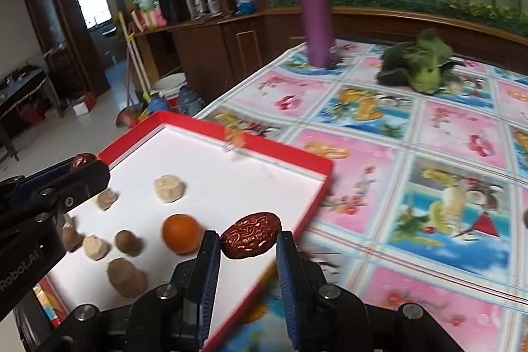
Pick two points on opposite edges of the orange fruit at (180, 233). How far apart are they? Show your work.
True size ≈ 3.2 cm
Endpoints: (175, 253), (186, 214)
Apparent size = √((186 - 175)² + (253 - 214)²) = 41 px
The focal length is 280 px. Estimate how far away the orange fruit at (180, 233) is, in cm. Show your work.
Distance = focal length · true size / apparent size = 280 · 3.2 / 41 = 21.9 cm
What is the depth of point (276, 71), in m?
0.487
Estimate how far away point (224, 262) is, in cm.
20.9
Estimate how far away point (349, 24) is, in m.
1.076
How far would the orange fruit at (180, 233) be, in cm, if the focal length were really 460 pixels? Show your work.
Distance = focal length · true size / apparent size = 460 · 3.2 / 41 = 35.9 cm
